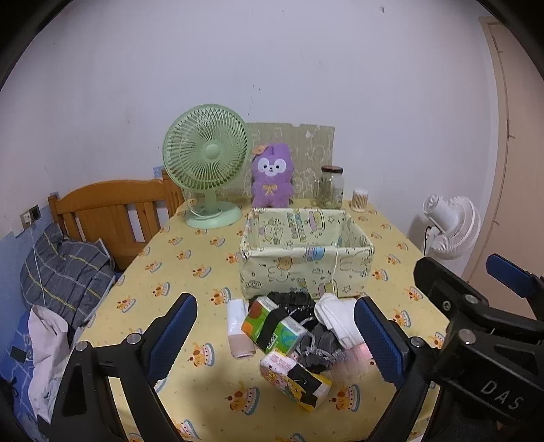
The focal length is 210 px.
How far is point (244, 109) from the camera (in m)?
0.622
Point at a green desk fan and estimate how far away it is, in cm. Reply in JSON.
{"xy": [204, 146], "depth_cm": 41.5}
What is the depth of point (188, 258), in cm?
42.9
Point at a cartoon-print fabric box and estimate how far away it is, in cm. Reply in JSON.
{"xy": [289, 249], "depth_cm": 27.8}
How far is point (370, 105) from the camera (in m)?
0.607
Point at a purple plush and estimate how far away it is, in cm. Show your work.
Pixel: (272, 168)
Edge pixels: (253, 175), (291, 175)
Apparent size = 291 - 253 = 38 px
Actual size: about 12.5 cm
Distance = focal length * actual size / apparent size = 210 * 12.5 / 38 = 69.1 cm
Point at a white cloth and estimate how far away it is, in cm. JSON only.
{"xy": [333, 312], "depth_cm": 22.6}
